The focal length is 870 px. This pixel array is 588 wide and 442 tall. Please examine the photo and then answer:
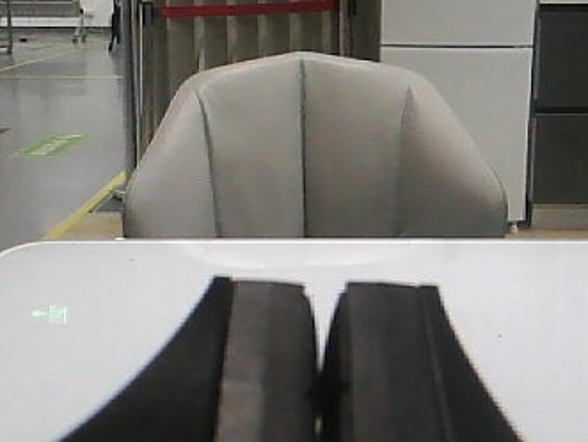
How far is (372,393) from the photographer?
0.301 ft

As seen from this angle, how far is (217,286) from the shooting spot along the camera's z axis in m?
0.112

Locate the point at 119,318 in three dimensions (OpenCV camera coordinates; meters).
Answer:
(-0.145, 0.080, 0.742)

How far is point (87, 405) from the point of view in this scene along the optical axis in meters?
0.601

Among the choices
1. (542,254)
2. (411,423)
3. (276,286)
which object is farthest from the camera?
(542,254)

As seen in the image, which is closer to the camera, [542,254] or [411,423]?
[411,423]

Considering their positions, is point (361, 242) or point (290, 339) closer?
point (290, 339)

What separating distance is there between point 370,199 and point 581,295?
0.460m

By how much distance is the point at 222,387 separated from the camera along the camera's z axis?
93 mm

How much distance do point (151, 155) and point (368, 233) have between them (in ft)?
1.025

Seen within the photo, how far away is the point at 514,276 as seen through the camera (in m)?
0.820

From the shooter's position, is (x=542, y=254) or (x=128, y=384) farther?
(x=542, y=254)

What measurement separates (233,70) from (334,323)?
1142mm

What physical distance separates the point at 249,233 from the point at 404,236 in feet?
0.691

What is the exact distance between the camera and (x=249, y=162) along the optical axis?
1.197 metres

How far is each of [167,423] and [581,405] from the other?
1.800 ft

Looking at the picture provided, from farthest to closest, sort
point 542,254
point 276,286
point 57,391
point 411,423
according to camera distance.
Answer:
point 542,254
point 57,391
point 276,286
point 411,423

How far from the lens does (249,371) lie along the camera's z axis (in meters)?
0.096

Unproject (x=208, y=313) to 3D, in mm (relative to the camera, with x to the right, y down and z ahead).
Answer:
(-10, 11, 107)

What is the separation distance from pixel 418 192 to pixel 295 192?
0.174 m

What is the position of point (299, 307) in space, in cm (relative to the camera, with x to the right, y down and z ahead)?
(0.1, 1.1, 10.9)

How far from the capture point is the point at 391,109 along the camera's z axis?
119.7cm

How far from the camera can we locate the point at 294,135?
1224 mm
